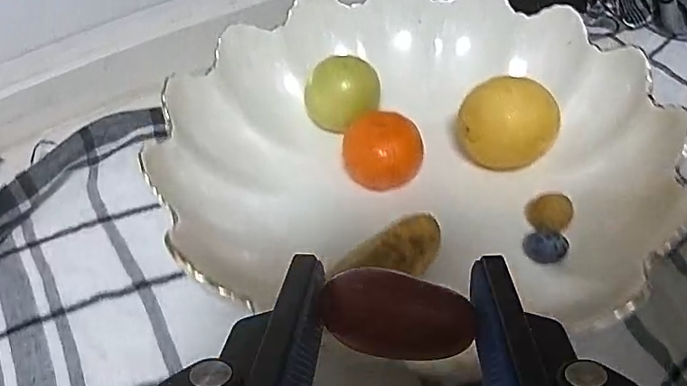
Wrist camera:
Operator: For which would a laser rangefinder at the camera measure a longer light flight time: the dark red oblong fruit at column 398, row 315 or the yellow lemon?
Robot: the yellow lemon
Operator: To centre the yellow lemon in the next shot, should the wrist yaw right or left?
Robot: right
Operator: Which direction, as seen by the camera, would carry the spotted banana toward the yellow lemon rather than away from it: left or right?
Robot: right
Operator: Would it be incorrect to say the green fruit at column 342, row 92 sits farther from the lens than the dark red oblong fruit at column 398, row 315?
Robot: no
